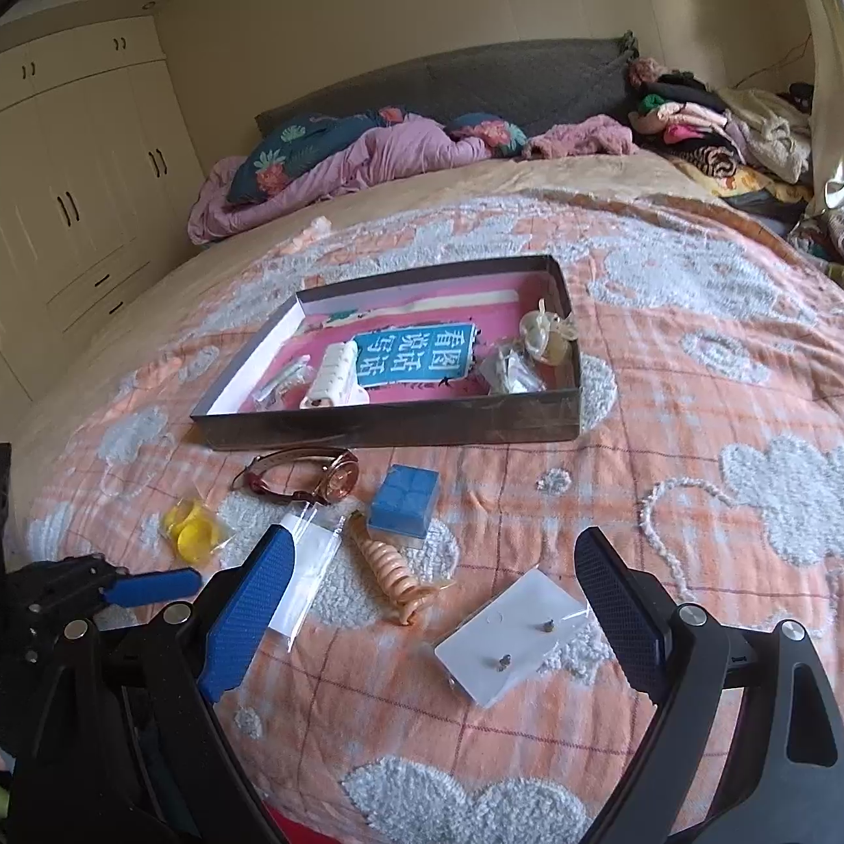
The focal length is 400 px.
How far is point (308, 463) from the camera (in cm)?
27.9
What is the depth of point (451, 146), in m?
1.251
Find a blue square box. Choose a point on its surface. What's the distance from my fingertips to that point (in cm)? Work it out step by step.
Where the fingertips would meet: at (437, 536), depth ≈ 12.9 cm
Blue square box: at (406, 496), depth ≈ 21.2 cm
Forward = object depth − fingertip depth = 21.2 − 12.9 = 8.3 cm
Right of the fingertips ≈ -1.6 cm
Down from the fingertips ≈ 0.1 cm
Total distance = √(forward² + right² + down²) = √(8.3² + (-1.6)² + 0.1²) = 8.5 cm
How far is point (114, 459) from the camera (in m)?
0.360
